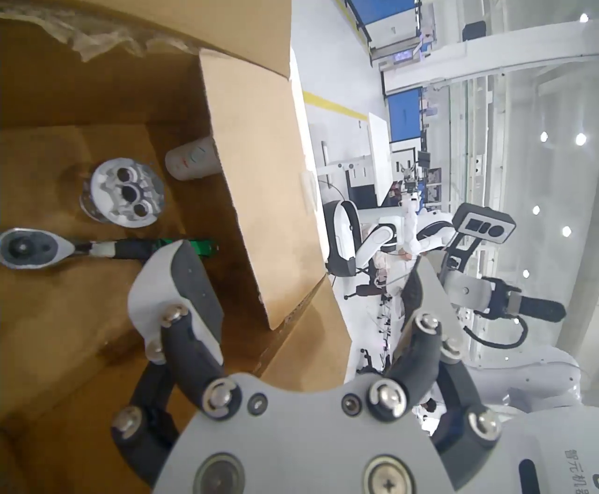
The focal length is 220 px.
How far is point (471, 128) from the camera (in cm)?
514.9
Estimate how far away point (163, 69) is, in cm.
14.0
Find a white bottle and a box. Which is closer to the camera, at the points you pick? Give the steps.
White bottle: pixel (192, 160), depth ≈ 23.4 cm
Box: pixel (71, 350), depth ≈ 18.4 cm
Depths: 18.4 < 23.4
Closer: box
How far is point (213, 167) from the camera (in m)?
0.236
